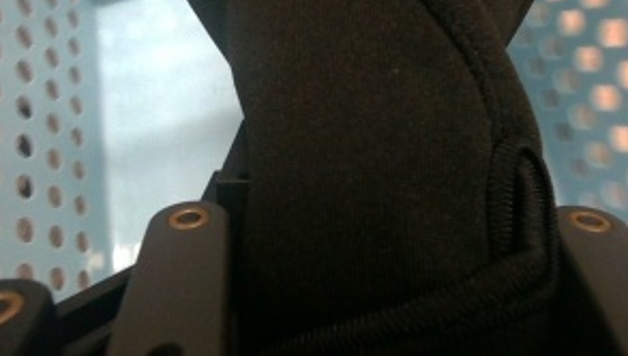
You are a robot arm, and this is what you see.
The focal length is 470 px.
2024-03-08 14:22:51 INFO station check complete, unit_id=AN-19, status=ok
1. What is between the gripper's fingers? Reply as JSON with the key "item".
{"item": "dark fabric item with stitched seams"}
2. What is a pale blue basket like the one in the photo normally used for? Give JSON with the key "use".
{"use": "holding or storing things"}
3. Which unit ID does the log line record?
The log line records the unit ID AN-19.
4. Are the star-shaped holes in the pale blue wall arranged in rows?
In rows, but they're rounded, not star-shaped.
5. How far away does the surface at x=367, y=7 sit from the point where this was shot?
About 7.4 cm.
